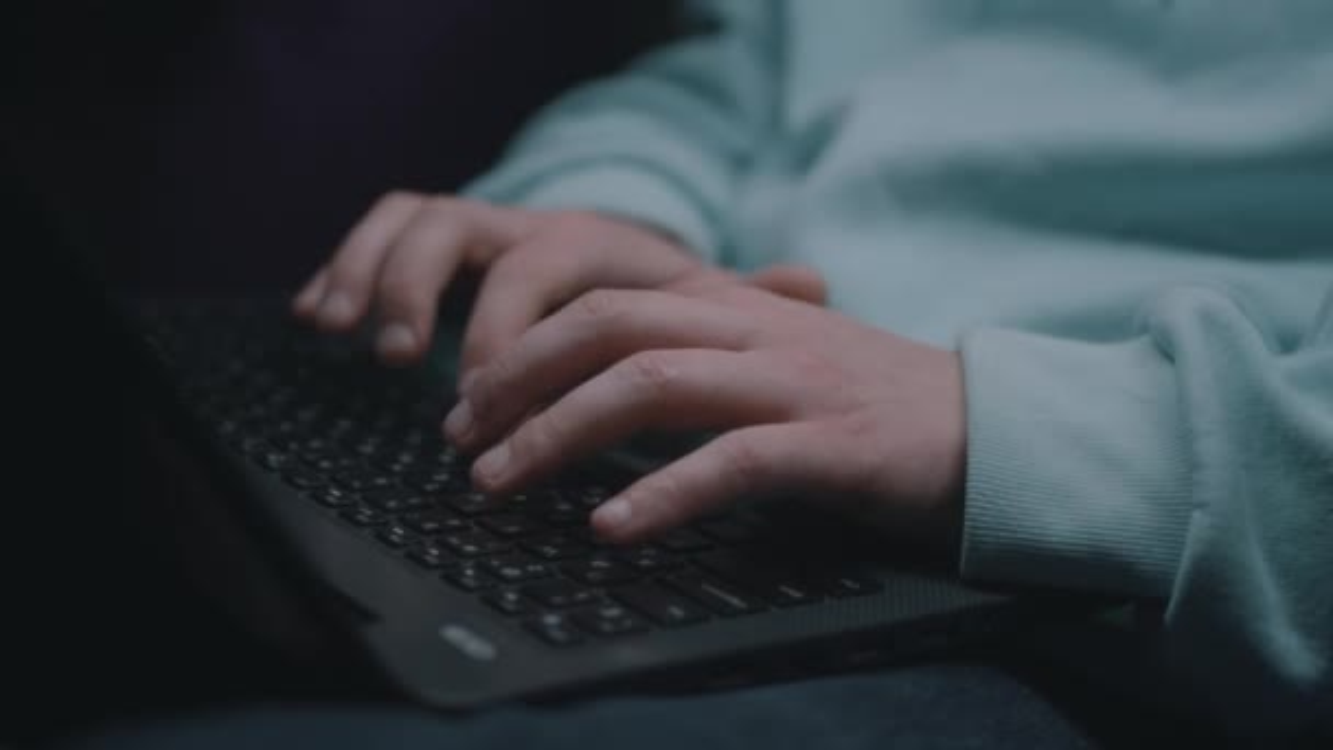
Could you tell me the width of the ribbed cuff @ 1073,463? around 8.7 centimetres
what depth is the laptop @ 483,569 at around 57.1 centimetres
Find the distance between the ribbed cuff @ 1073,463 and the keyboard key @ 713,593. around 13.8 centimetres
